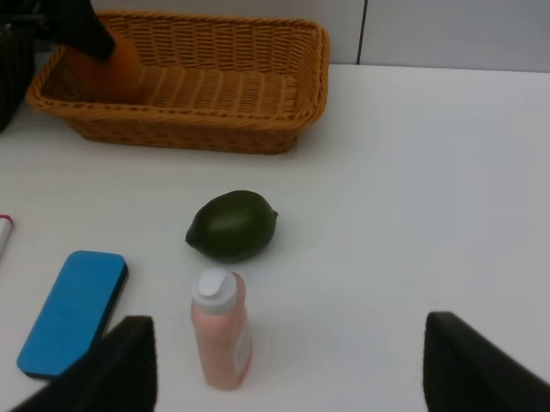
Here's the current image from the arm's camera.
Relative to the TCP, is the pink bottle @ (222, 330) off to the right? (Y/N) N.
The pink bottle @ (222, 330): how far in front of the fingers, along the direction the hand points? 6.3 inches more.
